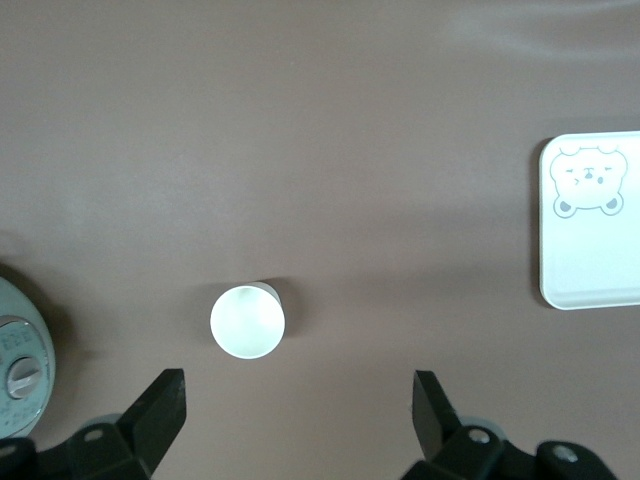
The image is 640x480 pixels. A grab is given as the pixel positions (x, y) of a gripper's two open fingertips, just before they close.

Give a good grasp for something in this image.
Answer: [[214, 297], [287, 332]]

